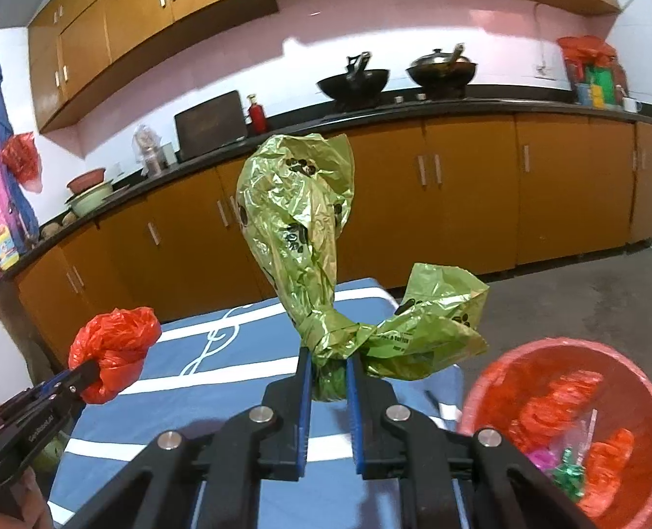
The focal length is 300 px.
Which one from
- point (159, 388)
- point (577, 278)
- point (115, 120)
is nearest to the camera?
point (159, 388)

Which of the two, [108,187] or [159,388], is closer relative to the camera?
[159,388]

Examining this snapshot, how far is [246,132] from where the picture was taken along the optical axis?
56.25 inches

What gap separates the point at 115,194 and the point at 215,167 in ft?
2.499

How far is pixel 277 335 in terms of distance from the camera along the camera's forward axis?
1.448ft

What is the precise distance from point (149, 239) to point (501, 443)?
1.424 metres

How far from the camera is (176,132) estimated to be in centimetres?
143.2

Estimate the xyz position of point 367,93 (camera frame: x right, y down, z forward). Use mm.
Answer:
(167, -700, 1075)

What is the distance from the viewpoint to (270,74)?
52.25 inches

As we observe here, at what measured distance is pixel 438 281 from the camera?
12.2cm

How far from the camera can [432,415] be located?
0.264 metres

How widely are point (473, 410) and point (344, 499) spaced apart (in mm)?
154

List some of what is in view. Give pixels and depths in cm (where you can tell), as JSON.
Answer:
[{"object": "red trash basket", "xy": [623, 525]}, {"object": "red bag", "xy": [116, 345], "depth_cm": 18.5}]

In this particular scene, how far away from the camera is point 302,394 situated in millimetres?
84

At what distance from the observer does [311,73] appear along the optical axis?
51.72 inches

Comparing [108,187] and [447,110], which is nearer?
[447,110]

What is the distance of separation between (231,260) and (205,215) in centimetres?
21.5

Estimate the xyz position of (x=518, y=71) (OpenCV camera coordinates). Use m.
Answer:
(1.057, -1.098, 1.151)
